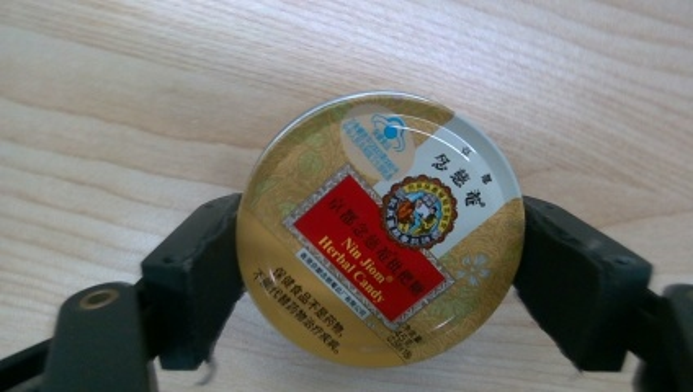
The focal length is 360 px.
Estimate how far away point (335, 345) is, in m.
0.083
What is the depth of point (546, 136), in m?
0.103
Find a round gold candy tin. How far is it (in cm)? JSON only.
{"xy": [380, 227], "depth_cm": 7.1}
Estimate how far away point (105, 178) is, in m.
0.102
